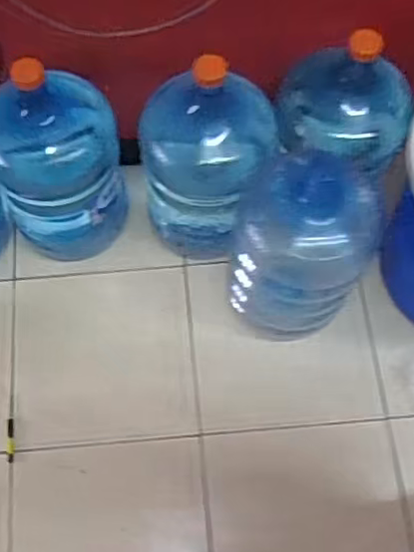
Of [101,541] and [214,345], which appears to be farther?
[214,345]

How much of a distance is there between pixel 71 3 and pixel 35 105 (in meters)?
0.19

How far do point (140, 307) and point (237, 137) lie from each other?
18.30 inches

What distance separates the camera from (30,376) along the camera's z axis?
52.84 inches

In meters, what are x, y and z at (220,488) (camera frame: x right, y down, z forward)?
(0.029, 0.447, 1.265)

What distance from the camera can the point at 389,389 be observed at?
134.9cm

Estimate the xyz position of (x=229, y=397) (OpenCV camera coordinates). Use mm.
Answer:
(52, 276, 1384)

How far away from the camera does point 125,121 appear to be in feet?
5.18

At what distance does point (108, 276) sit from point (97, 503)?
1.728ft

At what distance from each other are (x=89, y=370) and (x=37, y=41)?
2.222ft

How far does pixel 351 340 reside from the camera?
141.7cm

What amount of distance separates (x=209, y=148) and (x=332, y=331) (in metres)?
0.52

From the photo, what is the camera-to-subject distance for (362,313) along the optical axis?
140.7 centimetres

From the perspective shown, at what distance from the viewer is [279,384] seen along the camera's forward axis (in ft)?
4.59

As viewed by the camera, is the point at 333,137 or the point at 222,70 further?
the point at 333,137

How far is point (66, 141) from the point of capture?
129.9cm

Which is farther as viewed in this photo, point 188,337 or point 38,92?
point 188,337

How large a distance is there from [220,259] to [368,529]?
66.7 centimetres

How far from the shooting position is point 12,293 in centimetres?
139.0

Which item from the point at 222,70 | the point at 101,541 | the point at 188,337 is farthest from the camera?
the point at 188,337

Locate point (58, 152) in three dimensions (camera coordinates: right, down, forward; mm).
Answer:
(-304, -250, 1272)

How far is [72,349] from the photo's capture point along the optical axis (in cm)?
136.9

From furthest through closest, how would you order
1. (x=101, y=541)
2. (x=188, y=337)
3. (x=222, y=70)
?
(x=188, y=337), (x=101, y=541), (x=222, y=70)
